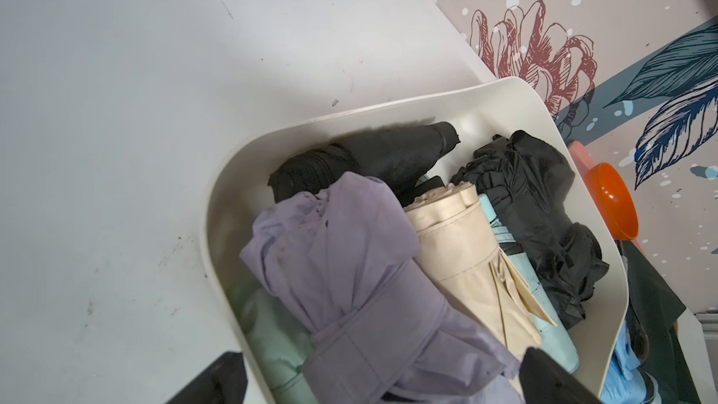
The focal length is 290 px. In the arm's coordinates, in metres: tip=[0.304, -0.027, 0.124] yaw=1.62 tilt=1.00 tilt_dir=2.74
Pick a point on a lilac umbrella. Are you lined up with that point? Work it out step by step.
Lilac umbrella: pixel (364, 303)
Going straight down, the gripper lands at: (349, 356)
Gap right in the image ≈ 0.004 m
Gap up in the image ≈ 0.018 m
Image right, in the arm's axes = (cos(yaw), sin(yaw)) = (cos(1.62), sin(1.62)) = (-0.049, 0.999)
Image up, in the arm's axes = (-sin(yaw), cos(yaw)) = (-0.999, -0.049)
Move = gap right × image right + gap up × image up = 0.004 × (-0.049, 0.999) + 0.018 × (-0.999, -0.049) = (-0.018, 0.003) m
Target = tip + move = (0.304, -0.027) + (-0.018, 0.003) = (0.286, -0.024) m
Distance to move = √((-0.018)² + 0.003²) = 0.018 m
Lined up (within 0.02 m)? 0.018 < 0.02, so yes
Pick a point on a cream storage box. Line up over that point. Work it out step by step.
Cream storage box: pixel (227, 178)
Going straight down, the gripper lands at: (349, 356)
Gap right in the image ≈ -0.053 m
Gap up in the image ≈ 0.067 m
Image right, in the arm's axes = (cos(yaw), sin(yaw)) = (cos(1.62), sin(1.62)) = (-0.049, 0.999)
Image up, in the arm's axes = (-sin(yaw), cos(yaw)) = (-0.999, -0.049)
Move = gap right × image right + gap up × image up = -0.053 × (-0.049, 0.999) + 0.067 × (-0.999, -0.049) = (-0.064, -0.056) m
Target = tip + move = (0.304, -0.027) + (-0.064, -0.056) = (0.240, -0.083) m
Distance to move = √((-0.064)² + (-0.056)²) = 0.085 m
Lined up before the move (within 0.02 m)? 0.085 ≥ 0.02, so no
